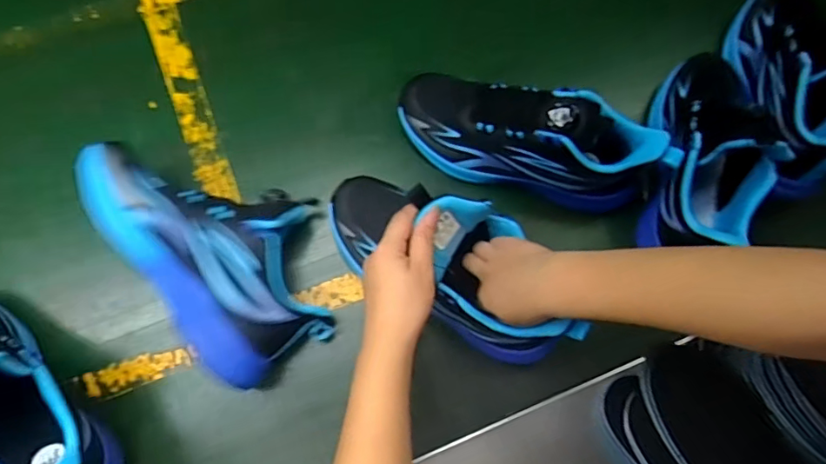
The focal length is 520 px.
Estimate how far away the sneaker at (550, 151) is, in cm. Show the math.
Edges: (399, 95), (659, 160)
True size parallel to the image plane ≈ 27.1 cm
Size in the image = √((659 - 399)² + (160 - 95)²) = 268 px
Distance from the camera = focal length · true size / size in the image = 520 · 27.1 / 268 = 52.6 cm
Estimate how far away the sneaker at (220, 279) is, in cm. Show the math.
Edges: (85, 146), (267, 378)
True size parallel to the image plane ≈ 28.5 cm
Size in the image = √((267 - 85)² + (378 - 146)²) = 295 px
Distance from the camera = focal length · true size / size in the image = 520 · 28.5 / 295 = 50.2 cm
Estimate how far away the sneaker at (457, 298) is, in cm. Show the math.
Edges: (336, 187), (584, 339)
True size parallel to the image plane ≈ 26.7 cm
Size in the image = √((584 - 336)² + (339 - 187)²) = 291 px
Distance from the camera = focal length · true size / size in the image = 520 · 26.7 / 291 = 47.7 cm
